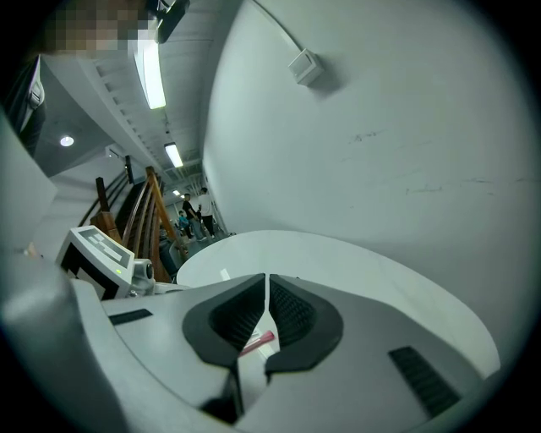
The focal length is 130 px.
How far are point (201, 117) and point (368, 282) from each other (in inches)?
99.57

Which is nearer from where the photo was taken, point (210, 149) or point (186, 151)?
point (210, 149)

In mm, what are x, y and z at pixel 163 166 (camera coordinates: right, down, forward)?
(-2875, -1279, 2779)

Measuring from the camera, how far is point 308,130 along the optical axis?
38.5cm

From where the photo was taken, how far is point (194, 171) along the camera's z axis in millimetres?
3565

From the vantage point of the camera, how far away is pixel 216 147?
4.574ft

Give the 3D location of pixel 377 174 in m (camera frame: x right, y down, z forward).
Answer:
(0.278, -0.099, 0.263)

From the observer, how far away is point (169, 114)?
1.351 metres

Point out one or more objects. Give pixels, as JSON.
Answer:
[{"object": "pink stick", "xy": [258, 341]}]

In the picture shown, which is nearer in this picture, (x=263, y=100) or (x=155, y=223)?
(x=263, y=100)

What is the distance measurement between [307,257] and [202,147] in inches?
110.26

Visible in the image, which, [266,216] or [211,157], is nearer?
[266,216]

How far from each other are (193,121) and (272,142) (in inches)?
88.17

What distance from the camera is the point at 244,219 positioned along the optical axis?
4.572 ft

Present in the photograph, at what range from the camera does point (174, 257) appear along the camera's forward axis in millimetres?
1983

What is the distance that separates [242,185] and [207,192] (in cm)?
323.4

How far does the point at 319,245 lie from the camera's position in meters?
0.450

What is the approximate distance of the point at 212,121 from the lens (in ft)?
3.976
